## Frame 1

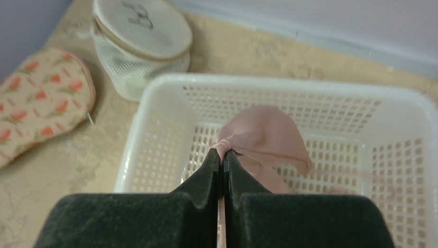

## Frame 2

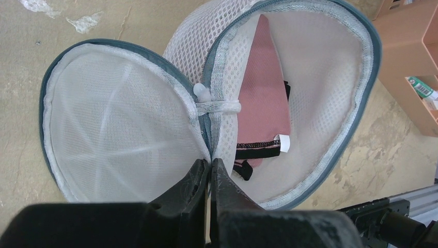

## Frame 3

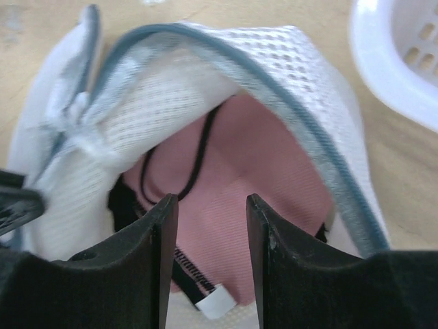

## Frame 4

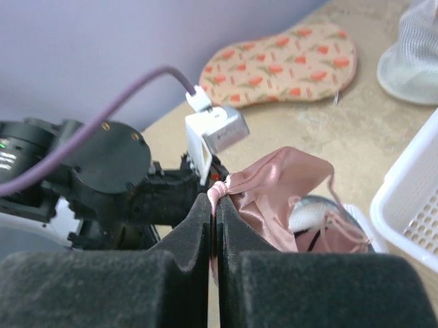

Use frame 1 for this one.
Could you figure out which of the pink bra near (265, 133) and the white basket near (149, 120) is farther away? the white basket
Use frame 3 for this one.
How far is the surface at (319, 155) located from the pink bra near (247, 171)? 93 mm
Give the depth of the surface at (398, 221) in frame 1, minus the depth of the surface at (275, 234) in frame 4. 80 mm
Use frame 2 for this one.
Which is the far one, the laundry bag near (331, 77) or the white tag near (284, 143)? the white tag
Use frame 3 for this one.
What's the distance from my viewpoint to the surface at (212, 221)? 189 mm
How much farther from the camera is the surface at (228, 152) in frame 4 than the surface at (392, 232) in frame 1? 340 mm
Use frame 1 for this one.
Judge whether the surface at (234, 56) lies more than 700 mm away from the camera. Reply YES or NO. NO
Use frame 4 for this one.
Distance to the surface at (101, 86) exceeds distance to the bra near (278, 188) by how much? 448 mm
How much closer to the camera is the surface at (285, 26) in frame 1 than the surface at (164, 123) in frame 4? 279 mm
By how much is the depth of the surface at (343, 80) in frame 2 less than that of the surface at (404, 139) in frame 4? 280 mm
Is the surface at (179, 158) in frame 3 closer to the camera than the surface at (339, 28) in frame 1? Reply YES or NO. YES
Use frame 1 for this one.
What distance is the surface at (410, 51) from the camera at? 344 mm
